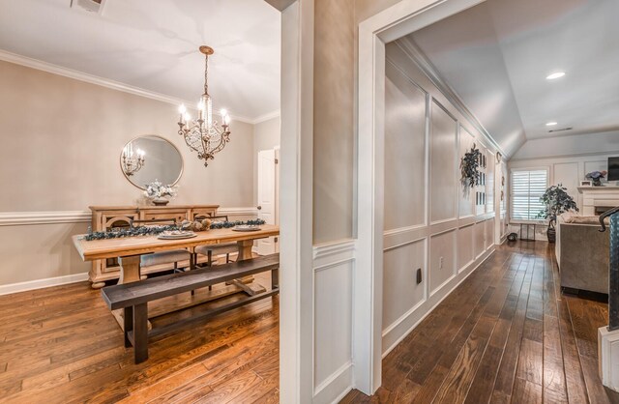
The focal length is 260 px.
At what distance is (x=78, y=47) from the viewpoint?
286 cm

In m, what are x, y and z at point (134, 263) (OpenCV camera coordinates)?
(-1.62, 0.57, 2.37)

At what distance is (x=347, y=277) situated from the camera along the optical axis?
152cm

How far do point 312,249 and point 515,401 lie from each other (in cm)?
146

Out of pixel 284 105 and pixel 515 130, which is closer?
pixel 284 105

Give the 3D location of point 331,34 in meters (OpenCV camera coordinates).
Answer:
(0.12, -0.92, 1.39)

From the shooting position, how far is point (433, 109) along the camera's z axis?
268cm

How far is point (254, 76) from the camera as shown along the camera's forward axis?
3525 millimetres

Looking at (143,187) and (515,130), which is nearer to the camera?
(143,187)

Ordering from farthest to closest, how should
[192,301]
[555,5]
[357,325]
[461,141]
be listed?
1. [461,141]
2. [192,301]
3. [555,5]
4. [357,325]

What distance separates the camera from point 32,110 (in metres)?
3.15

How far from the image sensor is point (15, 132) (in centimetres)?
305

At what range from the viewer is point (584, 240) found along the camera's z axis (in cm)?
289

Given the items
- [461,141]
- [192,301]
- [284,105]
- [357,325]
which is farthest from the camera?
[461,141]

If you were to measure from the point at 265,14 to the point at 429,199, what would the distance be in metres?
2.31

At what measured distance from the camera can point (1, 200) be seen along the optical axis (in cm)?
299

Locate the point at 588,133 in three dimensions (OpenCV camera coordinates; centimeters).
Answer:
(672, -164, 615)

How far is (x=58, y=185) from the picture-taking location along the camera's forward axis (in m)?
3.32

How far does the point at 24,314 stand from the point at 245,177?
141 inches

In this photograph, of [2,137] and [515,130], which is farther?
[515,130]

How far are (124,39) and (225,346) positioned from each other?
319cm

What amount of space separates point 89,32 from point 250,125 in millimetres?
2970

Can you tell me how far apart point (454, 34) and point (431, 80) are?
56 centimetres
